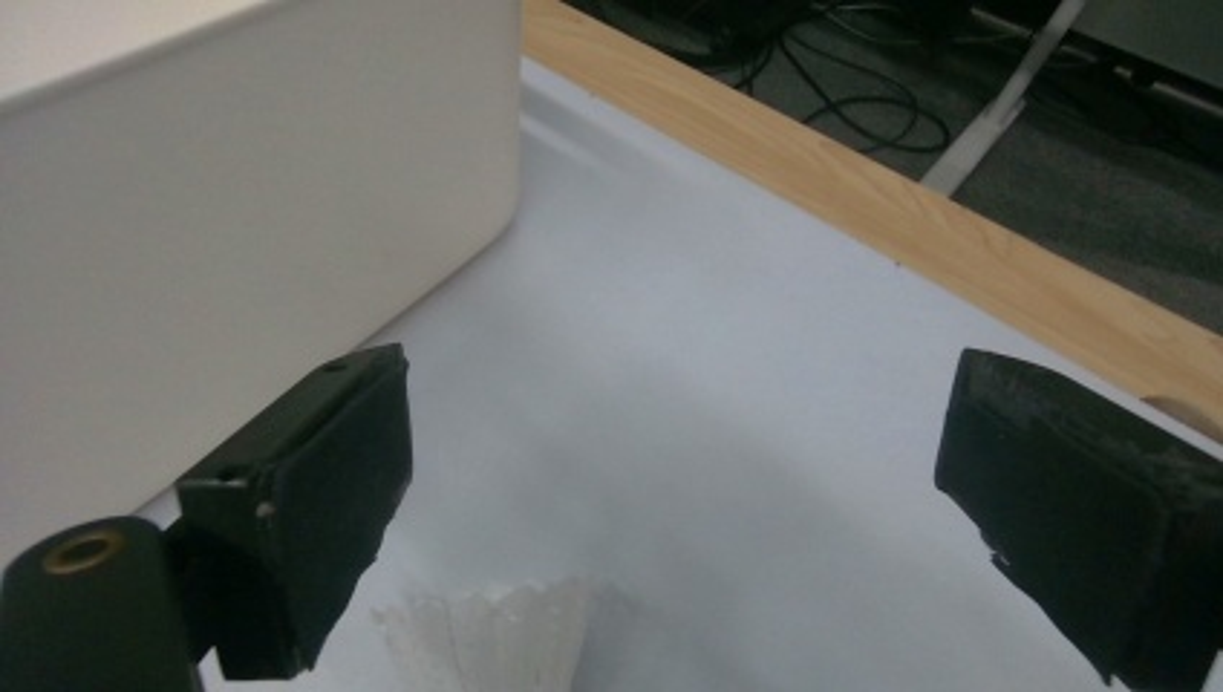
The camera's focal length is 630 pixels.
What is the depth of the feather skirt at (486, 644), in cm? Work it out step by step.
Real size ≈ 6.3 cm
Opposite edges: (389, 657), (587, 631)
Size in pixels = √((587 − 389)² + (657 − 631)²) = 200 px
Depth = focal length × real size ÷ size in pixels = 630 × 6.3 ÷ 200 = 19.8 cm
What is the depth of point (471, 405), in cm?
25.2
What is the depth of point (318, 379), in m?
0.083
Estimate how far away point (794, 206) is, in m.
0.336
